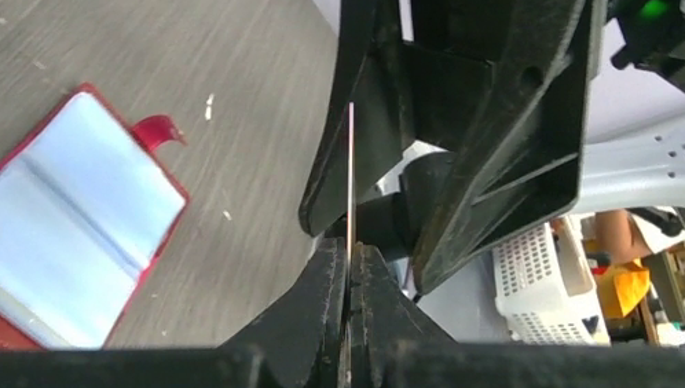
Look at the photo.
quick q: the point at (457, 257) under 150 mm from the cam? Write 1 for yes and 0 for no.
0
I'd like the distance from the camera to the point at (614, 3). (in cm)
27.0
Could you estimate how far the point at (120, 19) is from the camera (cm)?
41.9
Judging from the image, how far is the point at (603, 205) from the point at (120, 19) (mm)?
400
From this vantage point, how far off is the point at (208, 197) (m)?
0.443
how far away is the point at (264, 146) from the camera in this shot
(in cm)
52.7
